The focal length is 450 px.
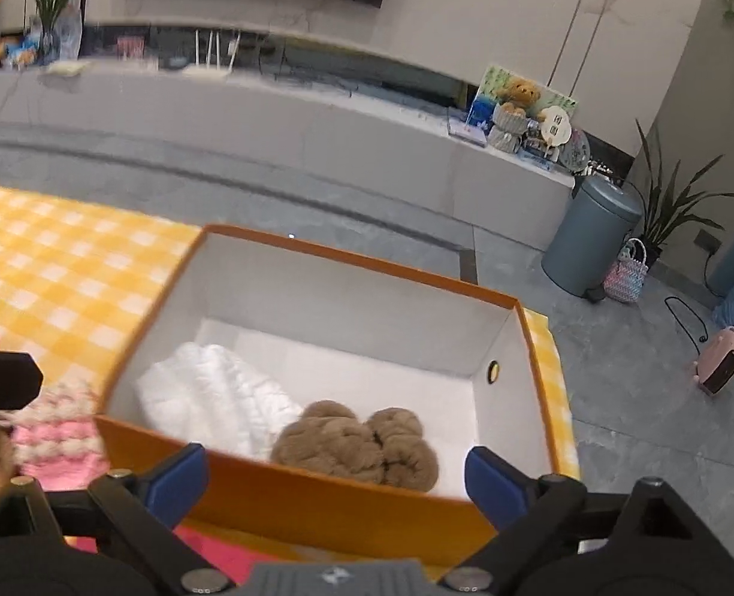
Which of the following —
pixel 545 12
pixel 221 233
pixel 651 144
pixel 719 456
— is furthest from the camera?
pixel 651 144

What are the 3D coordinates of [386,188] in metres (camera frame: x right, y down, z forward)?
(0.076, -0.410, 1.644)

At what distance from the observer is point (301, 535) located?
271 mm

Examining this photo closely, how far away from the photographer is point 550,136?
5.049ft

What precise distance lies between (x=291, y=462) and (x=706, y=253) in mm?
2282

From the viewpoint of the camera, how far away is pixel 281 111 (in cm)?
151.1

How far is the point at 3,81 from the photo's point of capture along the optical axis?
1.455m

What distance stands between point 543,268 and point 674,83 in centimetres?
101.1

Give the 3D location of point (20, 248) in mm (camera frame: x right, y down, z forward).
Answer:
(-431, -76, 439)

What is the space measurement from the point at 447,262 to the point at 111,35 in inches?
72.12

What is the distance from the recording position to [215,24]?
154.0 cm

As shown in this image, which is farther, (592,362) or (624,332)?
(624,332)

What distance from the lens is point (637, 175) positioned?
5.327ft

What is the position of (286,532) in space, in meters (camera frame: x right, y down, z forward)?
(-0.053, 0.157, 0.269)

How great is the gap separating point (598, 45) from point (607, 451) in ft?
4.739

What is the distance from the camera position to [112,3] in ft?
4.824

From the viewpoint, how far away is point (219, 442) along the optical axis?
28.5 centimetres

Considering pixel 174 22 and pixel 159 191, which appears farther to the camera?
pixel 174 22

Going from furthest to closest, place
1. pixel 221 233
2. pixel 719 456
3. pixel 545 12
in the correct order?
1. pixel 545 12
2. pixel 719 456
3. pixel 221 233

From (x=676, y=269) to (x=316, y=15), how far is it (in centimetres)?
196.9

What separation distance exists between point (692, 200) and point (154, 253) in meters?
1.895

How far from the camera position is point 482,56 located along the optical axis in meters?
1.500

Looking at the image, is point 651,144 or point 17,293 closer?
point 17,293
